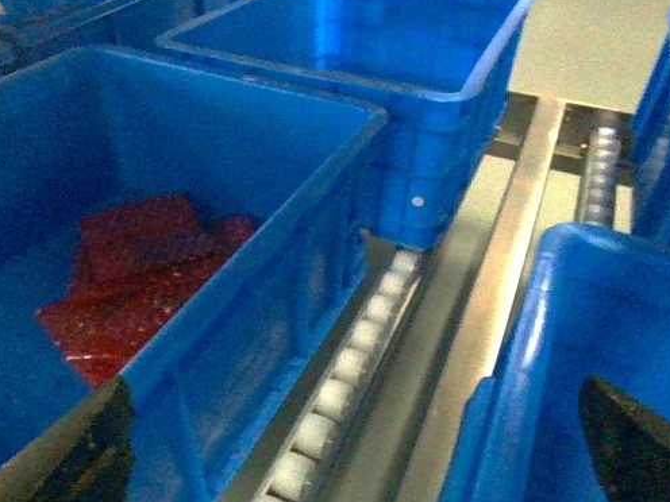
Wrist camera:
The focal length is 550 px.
**From the camera's point of view, which is nearer: pixel (632,336) or pixel (157,393)?**
pixel (157,393)

**Pixel (77,494) closer than pixel (369,147)?**
yes

**closer one? pixel (384,332) / pixel (655,270)**
pixel (655,270)

**Tell me the distance from the viewpoint to pixel (458,109). Report lengths in mm.**
464 mm

**Give me the direct distance from pixel (655,270) to pixel (77,494). Report lengths in mm.**
308 mm

**distance pixel (384,332) and pixel (157,393)
Report lengths in mm.**
280 mm

**How far off is pixel (632,336) from pixel (369,147), in mm?**
228 mm

